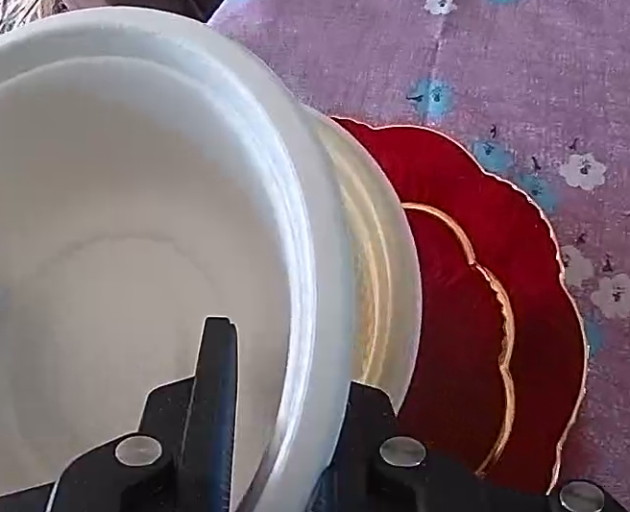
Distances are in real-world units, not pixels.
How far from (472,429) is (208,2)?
53.89 inches

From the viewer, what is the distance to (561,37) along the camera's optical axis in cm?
28.0

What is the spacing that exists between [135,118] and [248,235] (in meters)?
0.040

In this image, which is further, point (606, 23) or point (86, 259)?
point (606, 23)

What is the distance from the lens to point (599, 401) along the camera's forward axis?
197mm

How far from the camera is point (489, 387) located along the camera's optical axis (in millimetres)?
191

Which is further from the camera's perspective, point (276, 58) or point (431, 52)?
point (276, 58)

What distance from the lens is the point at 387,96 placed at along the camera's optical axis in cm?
29.9

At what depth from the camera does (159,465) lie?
77 millimetres

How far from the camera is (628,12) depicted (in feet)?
0.891

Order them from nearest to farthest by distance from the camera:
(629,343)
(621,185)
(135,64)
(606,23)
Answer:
1. (135,64)
2. (629,343)
3. (621,185)
4. (606,23)

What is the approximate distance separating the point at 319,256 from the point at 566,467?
0.156 metres

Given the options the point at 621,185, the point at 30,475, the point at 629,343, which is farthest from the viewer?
the point at 621,185

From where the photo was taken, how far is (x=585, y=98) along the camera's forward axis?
0.257 metres

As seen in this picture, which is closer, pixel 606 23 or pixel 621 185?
pixel 621 185

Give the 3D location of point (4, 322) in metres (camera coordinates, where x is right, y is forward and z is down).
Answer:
(-0.093, 0.161, 0.022)

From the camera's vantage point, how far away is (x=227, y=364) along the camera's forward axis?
0.103 meters

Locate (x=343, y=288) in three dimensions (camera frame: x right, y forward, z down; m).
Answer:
(0.004, 0.088, 0.005)

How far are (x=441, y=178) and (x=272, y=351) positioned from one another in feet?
0.370

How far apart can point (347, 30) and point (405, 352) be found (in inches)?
9.53

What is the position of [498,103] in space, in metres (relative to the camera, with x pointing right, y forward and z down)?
(0.092, 0.274, -0.073)

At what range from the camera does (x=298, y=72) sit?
0.327 metres

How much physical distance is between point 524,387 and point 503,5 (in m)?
0.226
